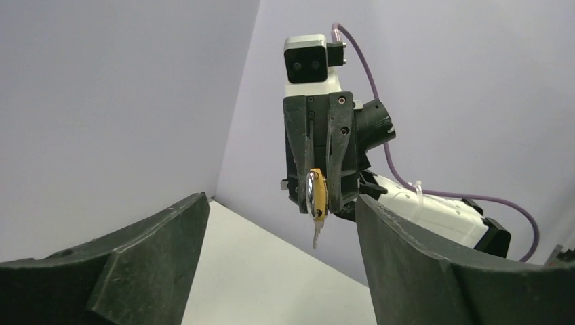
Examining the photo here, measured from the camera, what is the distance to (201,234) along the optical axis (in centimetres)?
14.0

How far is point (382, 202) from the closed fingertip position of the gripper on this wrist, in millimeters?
270

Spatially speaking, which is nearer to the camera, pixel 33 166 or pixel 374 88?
pixel 33 166

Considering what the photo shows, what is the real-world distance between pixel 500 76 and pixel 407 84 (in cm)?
21.8

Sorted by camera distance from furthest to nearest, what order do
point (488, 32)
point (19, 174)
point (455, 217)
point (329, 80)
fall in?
point (488, 32), point (19, 174), point (455, 217), point (329, 80)

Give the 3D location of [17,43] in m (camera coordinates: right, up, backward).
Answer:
(-0.410, 0.183, -0.437)

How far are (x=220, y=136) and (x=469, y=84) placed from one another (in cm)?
76.4

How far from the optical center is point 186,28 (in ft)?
2.288

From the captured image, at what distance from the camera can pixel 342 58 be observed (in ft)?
0.967

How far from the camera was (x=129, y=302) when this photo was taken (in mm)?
79

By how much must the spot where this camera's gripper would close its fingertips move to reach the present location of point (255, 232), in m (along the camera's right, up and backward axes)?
(-0.117, -0.210, -0.847)

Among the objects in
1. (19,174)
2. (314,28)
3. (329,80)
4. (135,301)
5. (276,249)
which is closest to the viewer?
(135,301)

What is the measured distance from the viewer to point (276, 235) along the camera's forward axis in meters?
1.082

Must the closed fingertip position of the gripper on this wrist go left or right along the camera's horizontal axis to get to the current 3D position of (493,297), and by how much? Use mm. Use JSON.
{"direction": "right", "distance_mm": 40}

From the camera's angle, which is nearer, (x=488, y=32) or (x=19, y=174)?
(x=19, y=174)

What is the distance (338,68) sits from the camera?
853mm

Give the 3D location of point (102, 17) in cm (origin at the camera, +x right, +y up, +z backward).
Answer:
(-34.0, 26.7, -52.3)

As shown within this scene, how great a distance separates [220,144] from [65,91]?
543 mm

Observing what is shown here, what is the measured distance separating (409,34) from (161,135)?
2.324 feet

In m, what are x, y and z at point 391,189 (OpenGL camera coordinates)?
(0.135, -0.033, -0.397)

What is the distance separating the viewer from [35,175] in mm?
536

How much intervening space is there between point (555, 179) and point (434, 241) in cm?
90.8

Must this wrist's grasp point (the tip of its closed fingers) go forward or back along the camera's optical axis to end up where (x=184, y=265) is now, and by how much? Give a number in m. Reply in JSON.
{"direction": "back", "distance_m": 0.032}

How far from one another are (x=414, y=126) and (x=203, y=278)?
710 mm

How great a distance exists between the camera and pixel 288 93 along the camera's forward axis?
0.997ft

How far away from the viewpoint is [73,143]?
0.574 metres

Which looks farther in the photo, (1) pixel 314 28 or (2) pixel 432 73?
(1) pixel 314 28
